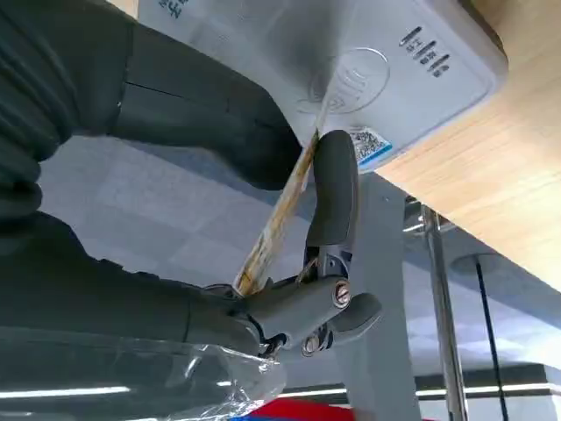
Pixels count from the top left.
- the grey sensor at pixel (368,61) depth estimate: 13.8 centimetres
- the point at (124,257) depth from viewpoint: 236.3 centimetres
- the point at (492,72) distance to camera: 13.7 centimetres
